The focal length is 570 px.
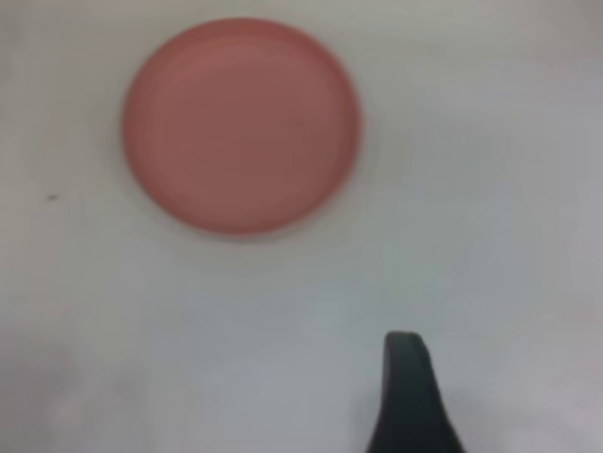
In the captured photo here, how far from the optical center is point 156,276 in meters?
0.461

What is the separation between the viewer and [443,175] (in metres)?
0.480

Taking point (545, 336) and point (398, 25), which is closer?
point (545, 336)

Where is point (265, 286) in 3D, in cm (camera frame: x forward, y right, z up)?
(45.5, -2.5, -4.4)

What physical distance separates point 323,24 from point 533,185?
0.236 metres

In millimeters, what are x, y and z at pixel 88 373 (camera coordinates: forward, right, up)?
(440, -158, -108)

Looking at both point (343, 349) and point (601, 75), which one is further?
point (601, 75)

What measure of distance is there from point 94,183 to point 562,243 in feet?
1.267

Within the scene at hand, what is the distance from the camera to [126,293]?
458 millimetres

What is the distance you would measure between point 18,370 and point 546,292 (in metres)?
0.410

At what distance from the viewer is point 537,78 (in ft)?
1.664

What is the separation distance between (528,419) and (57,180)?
0.418 meters

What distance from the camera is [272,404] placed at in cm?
42.7

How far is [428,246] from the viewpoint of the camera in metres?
0.461

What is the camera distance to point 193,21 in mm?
537

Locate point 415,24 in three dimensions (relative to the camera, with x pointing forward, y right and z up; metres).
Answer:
(0.529, 0.109, 0.190)

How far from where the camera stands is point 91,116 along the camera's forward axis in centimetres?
51.0

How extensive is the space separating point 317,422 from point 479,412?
118 millimetres

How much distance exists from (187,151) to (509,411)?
1.065 feet

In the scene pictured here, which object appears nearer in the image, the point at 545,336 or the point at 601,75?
the point at 545,336

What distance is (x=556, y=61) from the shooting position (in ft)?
1.681
